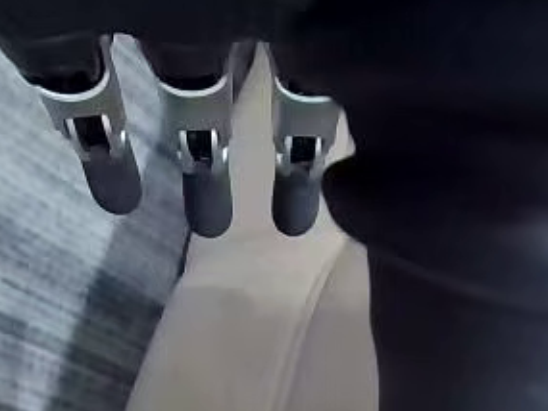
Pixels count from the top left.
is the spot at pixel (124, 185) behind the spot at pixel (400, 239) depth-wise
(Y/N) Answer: Y
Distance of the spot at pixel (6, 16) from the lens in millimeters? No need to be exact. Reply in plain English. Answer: It's about 93 mm away.
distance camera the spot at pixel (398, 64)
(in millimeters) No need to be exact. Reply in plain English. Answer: 57 mm, roughly.
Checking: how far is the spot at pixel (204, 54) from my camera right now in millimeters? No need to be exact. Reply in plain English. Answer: I'd say 142 mm.
